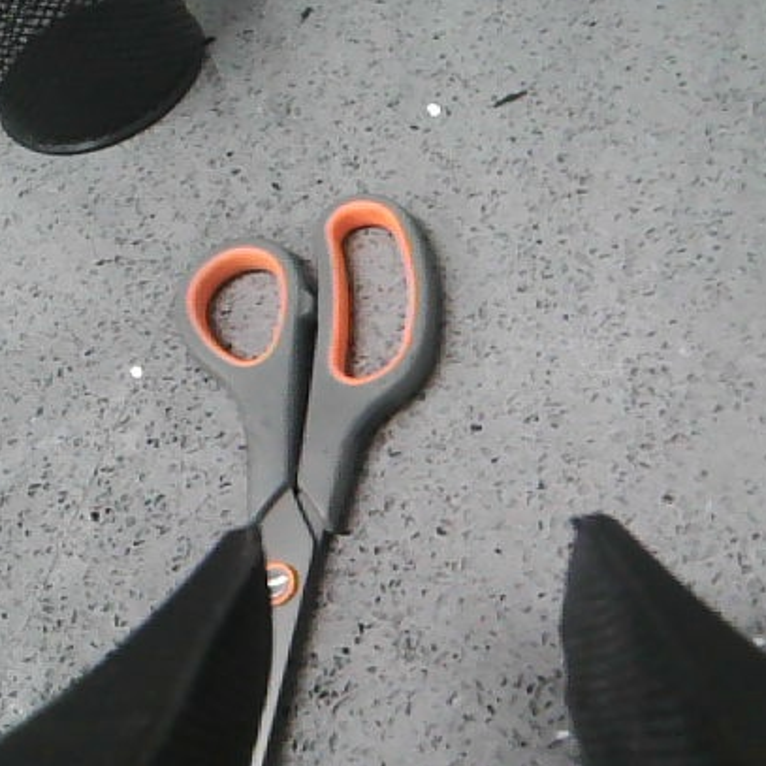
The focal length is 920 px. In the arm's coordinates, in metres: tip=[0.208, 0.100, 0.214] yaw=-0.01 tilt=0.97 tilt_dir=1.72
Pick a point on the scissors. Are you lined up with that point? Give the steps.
Scissors: at (313, 414)
Going straight down, the gripper lands at: (543, 745)
Gap right in the picture ≈ -0.052 m
Gap up in the picture ≈ 0.083 m
Picture right, in the arm's axes = (cos(yaw), sin(yaw)) = (cos(-0.01), sin(-0.01)) = (1.000, -0.010)
Picture up, in the arm's axes = (-sin(yaw), cos(yaw)) = (0.010, 1.000)
Move = gap right × picture right + gap up × picture up = -0.052 × (1.000, -0.010) + 0.083 × (0.010, 1.000) = (-0.051, 0.084) m
Goal = tip + move = (0.208, 0.100) + (-0.051, 0.084) = (0.157, 0.184) m
Distance to move = √((-0.051)² + 0.084²) = 0.098 m
Lined up (within 0.02 m)? 0.098 ≥ 0.02, so no
